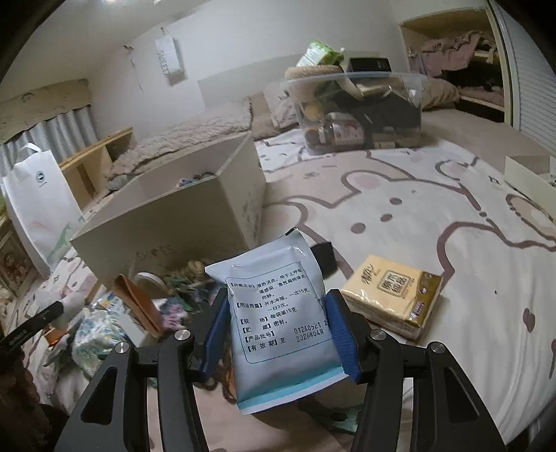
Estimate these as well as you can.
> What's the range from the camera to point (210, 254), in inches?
About 9.2 inches.
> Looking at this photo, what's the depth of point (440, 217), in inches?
About 8.8 inches.
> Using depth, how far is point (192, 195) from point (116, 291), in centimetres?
About 13.6 centimetres.
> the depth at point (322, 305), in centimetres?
About 10.8 centimetres.
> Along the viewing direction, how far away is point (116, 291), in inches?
About 7.0 inches.
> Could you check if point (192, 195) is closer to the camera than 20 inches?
Yes.
